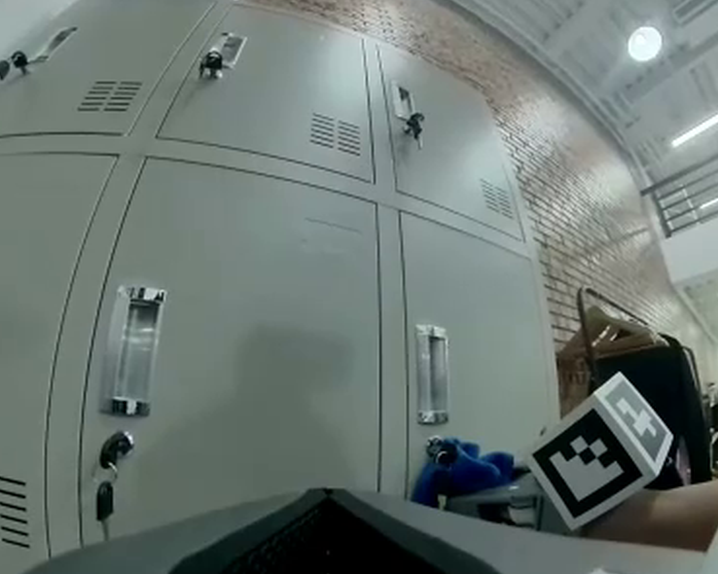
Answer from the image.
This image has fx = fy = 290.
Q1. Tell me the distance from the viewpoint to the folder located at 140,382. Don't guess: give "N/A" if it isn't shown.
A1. N/A

Q2. Pick the farther one: the point at 473,236 or the point at 113,403.
A2. the point at 473,236

Q3. Give the pixel coordinates of any cloth. Don't guess: give "N/A" if it isn't shown.
A3. 469,469

Q4. i need the depth for the point at 582,462
A4. ~13.5 cm

